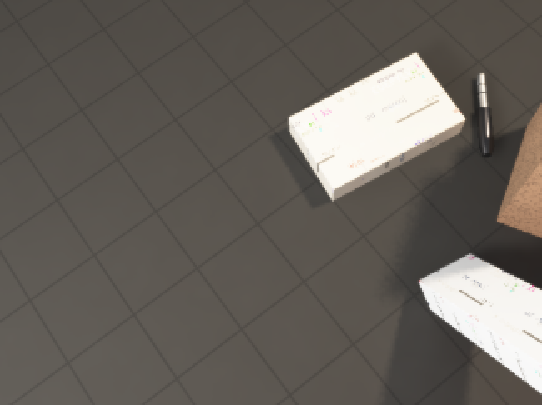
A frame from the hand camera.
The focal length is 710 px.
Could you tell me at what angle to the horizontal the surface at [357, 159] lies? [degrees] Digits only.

0

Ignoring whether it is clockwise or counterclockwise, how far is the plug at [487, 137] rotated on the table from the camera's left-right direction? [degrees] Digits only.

87

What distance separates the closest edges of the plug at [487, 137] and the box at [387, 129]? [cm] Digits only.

1.3

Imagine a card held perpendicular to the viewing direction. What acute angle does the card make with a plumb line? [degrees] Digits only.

70

